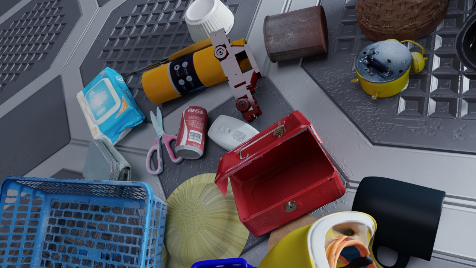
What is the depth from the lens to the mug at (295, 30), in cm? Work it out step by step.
Edges: (264, 39), (327, 27)
Real size across the view ≈ 12.4 cm
Size in the image = sqrt((327 - 264)^2 + (39 - 27)^2) = 64 px
Focal length ≈ 340 px
Distance = focal length * real size / size in the image = 340 * 12.4 / 64 = 65.9 cm
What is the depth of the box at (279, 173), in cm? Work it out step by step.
Edges: (223, 194), (319, 136)
Real size across the view ≈ 17.1 cm
Size in the image = sqrt((319 - 223)^2 + (194 - 136)^2) = 112 px
Distance = focal length * real size / size in the image = 340 * 17.1 / 112 = 51.9 cm
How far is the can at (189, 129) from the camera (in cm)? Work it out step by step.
Edges: (197, 106), (187, 159)
Real size across the view ≈ 10.5 cm
Size in the image = sqrt((197 - 187)^2 + (159 - 106)^2) = 54 px
Distance = focal length * real size / size in the image = 340 * 10.5 / 54 = 66.1 cm
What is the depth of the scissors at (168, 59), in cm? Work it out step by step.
Edges: (123, 75), (211, 41)
Real size across the view ≈ 20.8 cm
Size in the image = sqrt((211 - 123)^2 + (75 - 41)^2) = 94 px
Distance = focal length * real size / size in the image = 340 * 20.8 / 94 = 75.2 cm
